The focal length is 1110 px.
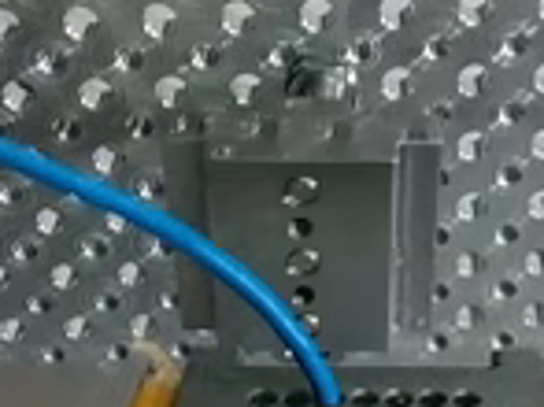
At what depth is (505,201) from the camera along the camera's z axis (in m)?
0.312

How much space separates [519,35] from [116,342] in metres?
0.156

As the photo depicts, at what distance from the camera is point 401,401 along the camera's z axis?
122 mm

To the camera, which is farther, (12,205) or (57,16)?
(12,205)

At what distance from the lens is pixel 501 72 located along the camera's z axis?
29.0 cm

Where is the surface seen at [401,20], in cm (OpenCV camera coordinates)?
(3.3, -4.7, 28.5)

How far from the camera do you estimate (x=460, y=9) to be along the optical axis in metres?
0.282

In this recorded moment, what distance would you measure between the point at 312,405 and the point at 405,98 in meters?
0.186

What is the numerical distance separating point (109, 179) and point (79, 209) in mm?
13

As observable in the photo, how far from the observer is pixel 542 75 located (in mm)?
291

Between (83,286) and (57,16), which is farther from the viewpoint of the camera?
(83,286)

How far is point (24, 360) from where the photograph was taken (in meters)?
0.356

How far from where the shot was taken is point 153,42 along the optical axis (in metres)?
0.292

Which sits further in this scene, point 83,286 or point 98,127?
point 83,286

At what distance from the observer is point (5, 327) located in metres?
0.351

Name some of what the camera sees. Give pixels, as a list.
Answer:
- slotted metal holder (305, 234)

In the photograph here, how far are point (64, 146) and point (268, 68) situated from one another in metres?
0.062

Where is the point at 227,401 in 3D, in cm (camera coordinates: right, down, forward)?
(-0.5, 2.2, 12.2)
